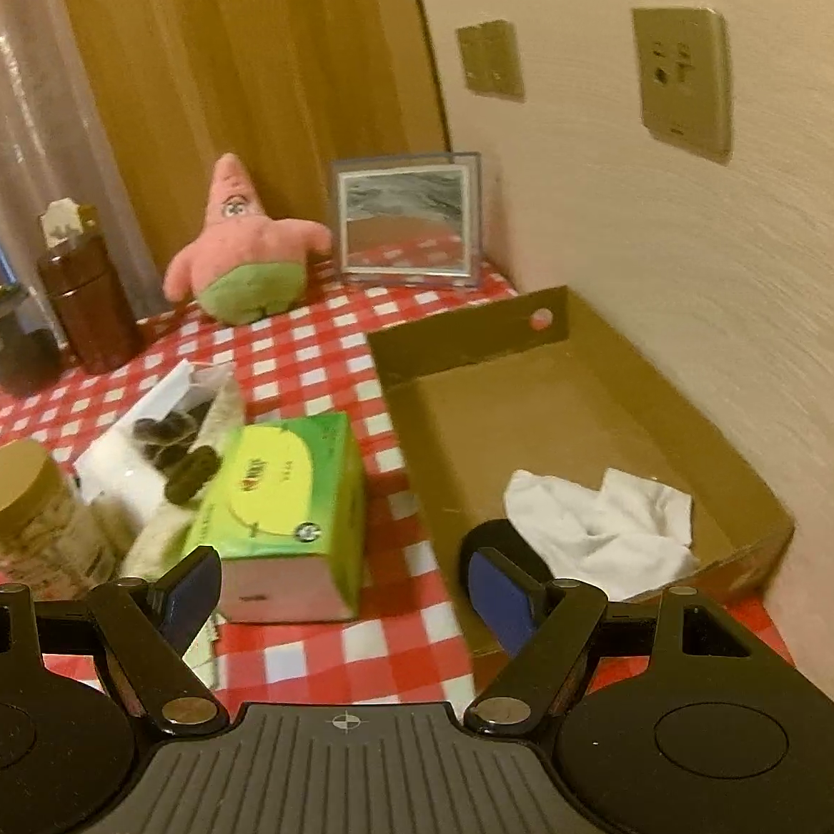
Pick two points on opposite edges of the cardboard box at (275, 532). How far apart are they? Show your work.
Actual size ≈ 14.3 cm
Edge pixels: (275, 422), (275, 622)
Size in pixels = 622 − 422 = 200 px
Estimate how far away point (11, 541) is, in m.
0.33
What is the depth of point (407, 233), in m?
0.67
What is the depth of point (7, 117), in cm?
124.1
